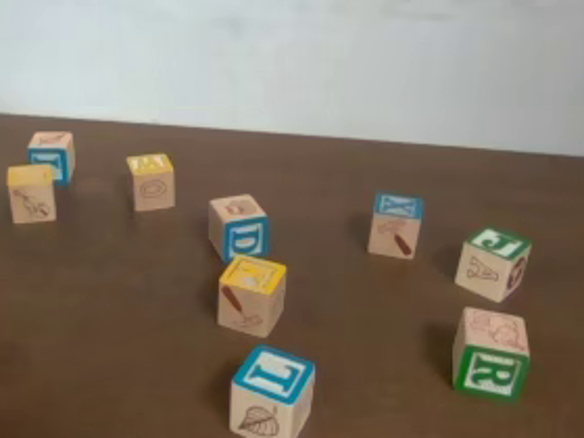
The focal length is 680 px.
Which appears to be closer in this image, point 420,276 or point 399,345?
point 399,345

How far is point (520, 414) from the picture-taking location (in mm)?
350

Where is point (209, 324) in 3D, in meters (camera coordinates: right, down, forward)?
(-0.048, 0.060, 0.384)

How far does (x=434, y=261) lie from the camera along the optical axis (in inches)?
18.23

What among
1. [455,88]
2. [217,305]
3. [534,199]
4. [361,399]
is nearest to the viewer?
[361,399]

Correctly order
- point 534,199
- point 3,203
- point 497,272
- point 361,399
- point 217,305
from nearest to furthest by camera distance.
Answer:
point 361,399 < point 217,305 < point 497,272 < point 3,203 < point 534,199

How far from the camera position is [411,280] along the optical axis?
1.446 ft

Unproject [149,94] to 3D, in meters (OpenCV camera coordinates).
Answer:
(-0.133, -0.115, 0.616)

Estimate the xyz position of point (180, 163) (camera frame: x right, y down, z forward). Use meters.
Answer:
(-0.095, -0.046, 0.563)

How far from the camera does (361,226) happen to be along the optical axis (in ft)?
1.629

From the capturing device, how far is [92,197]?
502mm

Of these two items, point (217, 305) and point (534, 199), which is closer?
point (217, 305)

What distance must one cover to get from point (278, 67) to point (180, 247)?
0.222 m

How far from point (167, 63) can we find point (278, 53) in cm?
10.0

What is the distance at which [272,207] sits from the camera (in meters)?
0.511

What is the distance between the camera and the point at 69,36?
590mm

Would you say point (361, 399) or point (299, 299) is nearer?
point (361, 399)

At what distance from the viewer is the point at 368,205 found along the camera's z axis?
523 mm

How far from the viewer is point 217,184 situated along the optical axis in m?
0.534

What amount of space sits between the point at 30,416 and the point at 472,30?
0.456 m

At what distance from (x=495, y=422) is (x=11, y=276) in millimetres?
287

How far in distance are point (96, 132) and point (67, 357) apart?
302 mm
